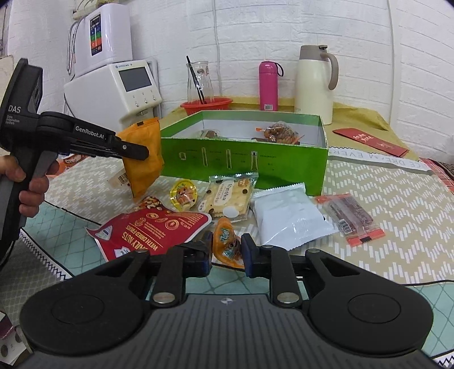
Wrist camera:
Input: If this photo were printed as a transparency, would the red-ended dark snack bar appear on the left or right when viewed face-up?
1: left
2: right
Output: 2
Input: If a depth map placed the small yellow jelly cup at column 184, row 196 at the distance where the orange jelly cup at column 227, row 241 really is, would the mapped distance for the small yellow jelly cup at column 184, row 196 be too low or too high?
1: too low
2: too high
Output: 1
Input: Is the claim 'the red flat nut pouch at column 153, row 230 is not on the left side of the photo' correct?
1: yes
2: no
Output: 2
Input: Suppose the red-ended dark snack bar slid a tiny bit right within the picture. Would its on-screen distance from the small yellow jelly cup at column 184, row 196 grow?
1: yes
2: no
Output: 1
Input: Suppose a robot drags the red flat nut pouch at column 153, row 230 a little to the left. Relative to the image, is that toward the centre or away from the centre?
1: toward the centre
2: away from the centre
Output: 2
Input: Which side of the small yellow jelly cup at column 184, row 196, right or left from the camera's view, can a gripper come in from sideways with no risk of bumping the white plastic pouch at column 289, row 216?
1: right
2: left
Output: 2
